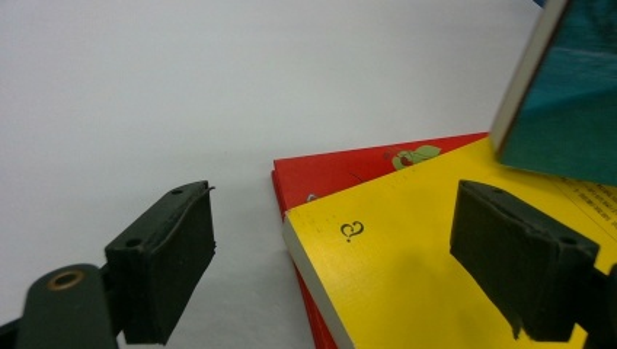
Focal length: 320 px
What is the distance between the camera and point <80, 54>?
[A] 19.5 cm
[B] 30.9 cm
A
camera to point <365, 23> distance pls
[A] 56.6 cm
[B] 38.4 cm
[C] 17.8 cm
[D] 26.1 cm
D
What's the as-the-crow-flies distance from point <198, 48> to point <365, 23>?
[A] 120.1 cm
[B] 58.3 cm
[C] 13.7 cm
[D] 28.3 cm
C
